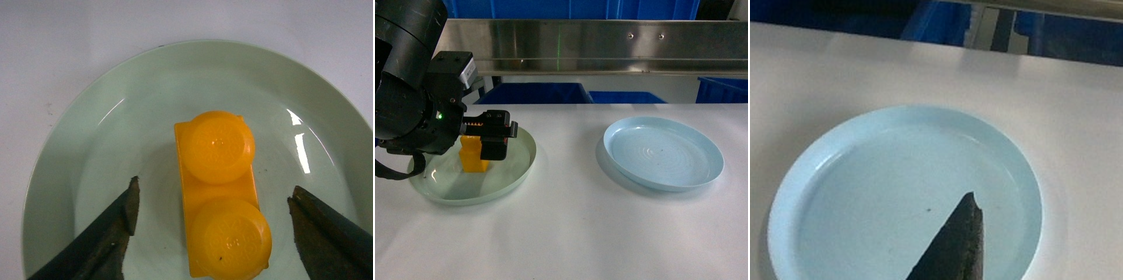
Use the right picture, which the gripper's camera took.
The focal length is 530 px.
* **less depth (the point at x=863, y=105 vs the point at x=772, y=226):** The point at x=772, y=226
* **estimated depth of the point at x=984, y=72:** 0.48 m
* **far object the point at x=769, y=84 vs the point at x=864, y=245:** The point at x=769, y=84
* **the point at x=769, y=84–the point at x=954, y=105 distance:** 0.16 m
